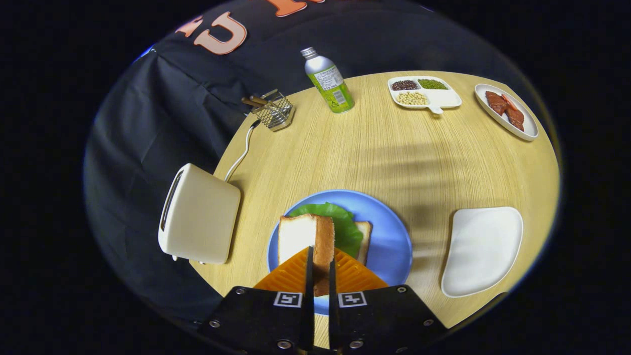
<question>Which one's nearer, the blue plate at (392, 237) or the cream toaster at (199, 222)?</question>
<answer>The blue plate.</answer>
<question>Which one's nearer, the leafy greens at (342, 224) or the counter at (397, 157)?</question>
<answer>The leafy greens.</answer>
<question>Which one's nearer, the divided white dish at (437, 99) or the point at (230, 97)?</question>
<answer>The divided white dish at (437, 99).</answer>
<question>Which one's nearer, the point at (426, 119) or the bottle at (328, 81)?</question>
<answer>The point at (426, 119).</answer>
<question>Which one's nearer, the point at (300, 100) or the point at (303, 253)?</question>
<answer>The point at (303, 253).</answer>
